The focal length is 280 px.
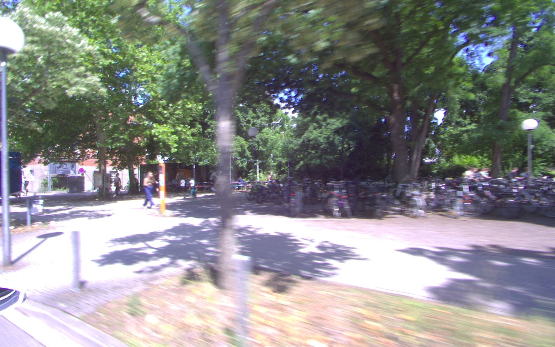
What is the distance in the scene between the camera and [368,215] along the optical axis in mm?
9430

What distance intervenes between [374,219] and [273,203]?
20.0 feet

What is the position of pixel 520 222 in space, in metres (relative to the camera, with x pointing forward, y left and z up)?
(7.58, -6.48, -1.13)

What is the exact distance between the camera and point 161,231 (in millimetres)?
7317

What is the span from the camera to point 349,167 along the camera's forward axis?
1157 inches

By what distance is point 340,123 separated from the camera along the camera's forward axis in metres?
22.5

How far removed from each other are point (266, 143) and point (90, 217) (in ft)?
78.3

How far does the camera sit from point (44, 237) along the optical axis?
701cm

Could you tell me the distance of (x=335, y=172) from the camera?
28.6 metres

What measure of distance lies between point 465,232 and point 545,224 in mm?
2691

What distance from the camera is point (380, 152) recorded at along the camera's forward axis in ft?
75.7

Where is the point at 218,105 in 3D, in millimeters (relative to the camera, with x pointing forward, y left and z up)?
(3269, 680, 812)

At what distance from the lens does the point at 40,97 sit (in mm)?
8549

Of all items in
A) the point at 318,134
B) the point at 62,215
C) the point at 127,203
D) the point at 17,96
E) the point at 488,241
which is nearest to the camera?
the point at 488,241

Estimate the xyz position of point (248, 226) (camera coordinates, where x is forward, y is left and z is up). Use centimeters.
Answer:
(754, 78, -123)

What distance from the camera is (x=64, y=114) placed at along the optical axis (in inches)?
661

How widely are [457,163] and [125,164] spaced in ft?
115

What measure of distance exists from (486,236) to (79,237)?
938cm

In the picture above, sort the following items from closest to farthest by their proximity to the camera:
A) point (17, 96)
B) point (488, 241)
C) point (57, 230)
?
point (488, 241) < point (57, 230) < point (17, 96)

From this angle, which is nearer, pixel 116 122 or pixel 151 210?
pixel 151 210

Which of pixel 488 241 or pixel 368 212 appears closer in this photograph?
pixel 488 241

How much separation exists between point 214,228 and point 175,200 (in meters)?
9.62
